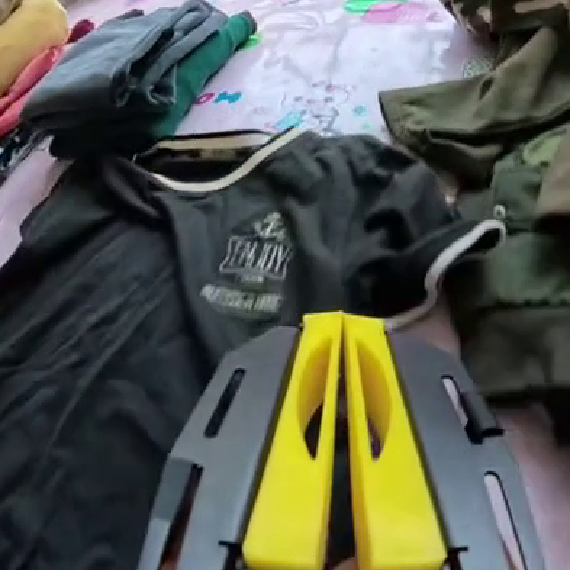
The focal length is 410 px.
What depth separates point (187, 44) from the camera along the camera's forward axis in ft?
2.185

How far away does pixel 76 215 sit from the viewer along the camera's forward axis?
23.37 inches

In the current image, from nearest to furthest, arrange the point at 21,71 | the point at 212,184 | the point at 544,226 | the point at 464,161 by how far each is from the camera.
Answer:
the point at 544,226, the point at 464,161, the point at 212,184, the point at 21,71

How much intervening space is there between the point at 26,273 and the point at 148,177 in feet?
0.772

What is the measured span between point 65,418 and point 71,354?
0.084 m

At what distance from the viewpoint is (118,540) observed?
0.335m

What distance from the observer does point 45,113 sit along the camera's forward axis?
0.657 m

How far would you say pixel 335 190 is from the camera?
0.458 meters

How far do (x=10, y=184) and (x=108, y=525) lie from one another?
31.51 inches

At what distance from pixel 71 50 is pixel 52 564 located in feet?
2.866

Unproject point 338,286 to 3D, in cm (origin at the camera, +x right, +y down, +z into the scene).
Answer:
(5.2, 0.1, 39.3)

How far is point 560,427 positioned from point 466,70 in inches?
23.65

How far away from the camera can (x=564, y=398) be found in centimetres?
24.9

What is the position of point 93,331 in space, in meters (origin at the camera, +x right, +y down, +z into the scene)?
(-0.244, 0.055, 0.488)

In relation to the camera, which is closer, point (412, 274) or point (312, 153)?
point (412, 274)

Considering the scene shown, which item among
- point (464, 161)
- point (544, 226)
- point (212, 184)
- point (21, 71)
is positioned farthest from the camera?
point (21, 71)

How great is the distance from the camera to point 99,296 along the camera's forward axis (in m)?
0.517

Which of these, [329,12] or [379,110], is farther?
[329,12]

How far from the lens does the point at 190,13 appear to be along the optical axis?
0.668 m

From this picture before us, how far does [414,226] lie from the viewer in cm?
38.6

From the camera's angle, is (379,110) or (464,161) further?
(379,110)

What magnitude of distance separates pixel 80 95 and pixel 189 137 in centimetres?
20.7

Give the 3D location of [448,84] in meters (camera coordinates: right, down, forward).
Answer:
(0.223, -0.288, 0.510)
